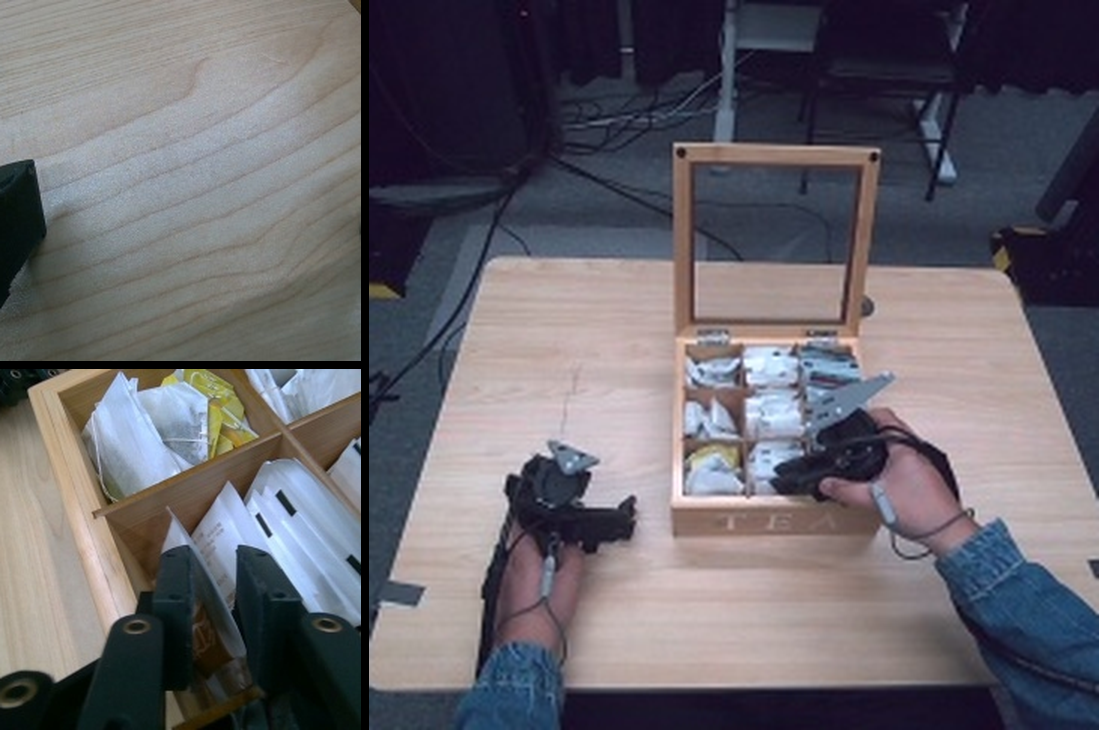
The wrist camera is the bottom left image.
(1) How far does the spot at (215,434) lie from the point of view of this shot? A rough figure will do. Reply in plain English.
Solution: Its depth is about 5in.
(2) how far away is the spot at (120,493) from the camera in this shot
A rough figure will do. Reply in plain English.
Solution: Its depth is about 5in.
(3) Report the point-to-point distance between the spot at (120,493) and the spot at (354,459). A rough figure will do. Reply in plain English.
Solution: Approximately 3in.
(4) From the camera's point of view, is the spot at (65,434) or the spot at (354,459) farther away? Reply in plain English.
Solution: The spot at (65,434) is further away.
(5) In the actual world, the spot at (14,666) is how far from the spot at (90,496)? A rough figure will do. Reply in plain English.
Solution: 4in
